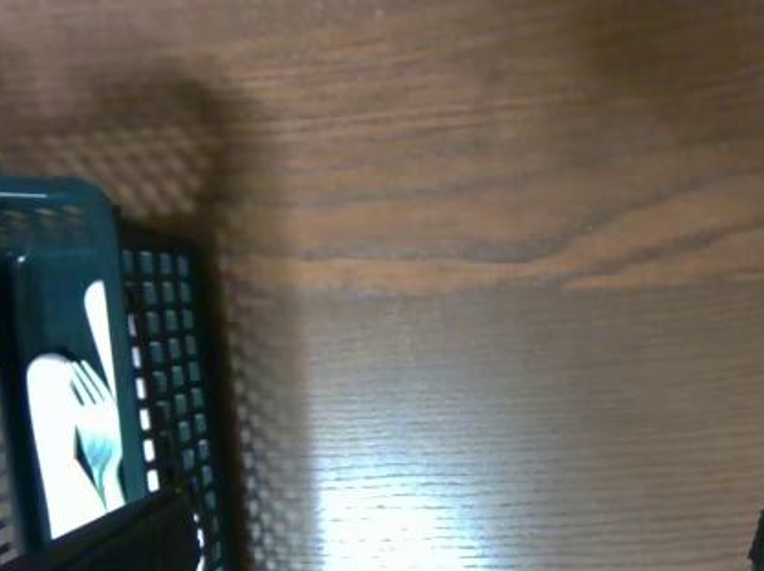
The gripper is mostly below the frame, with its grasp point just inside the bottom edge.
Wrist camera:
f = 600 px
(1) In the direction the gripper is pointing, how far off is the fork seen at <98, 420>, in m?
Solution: Approx. 0.173 meters
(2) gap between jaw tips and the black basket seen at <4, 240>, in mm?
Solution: Approx. 283 millimeters
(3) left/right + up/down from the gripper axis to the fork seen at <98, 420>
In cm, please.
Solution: Left by 18.4 centimeters, down by 9.2 centimeters
